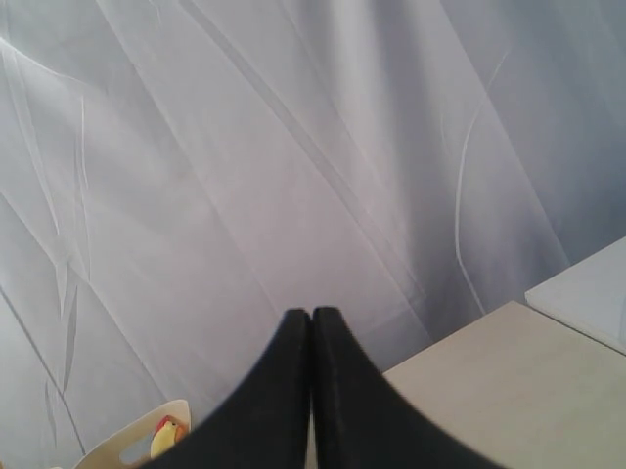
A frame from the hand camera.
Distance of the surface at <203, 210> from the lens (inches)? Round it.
33
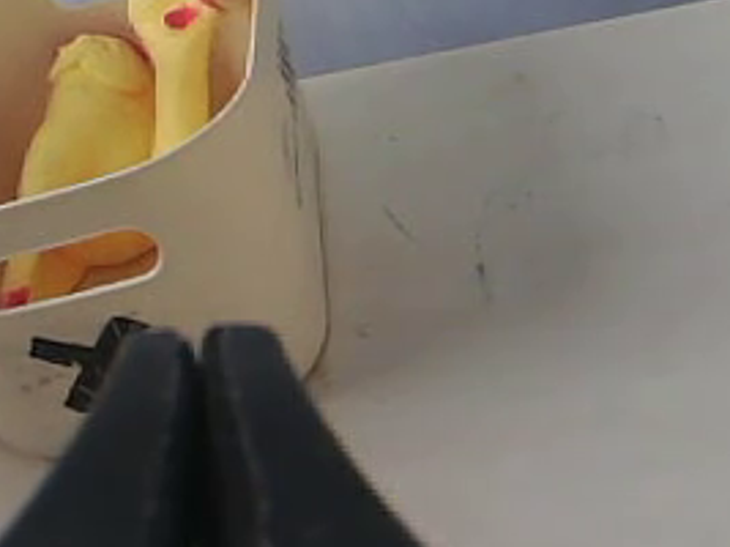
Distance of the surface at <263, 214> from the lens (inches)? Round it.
21
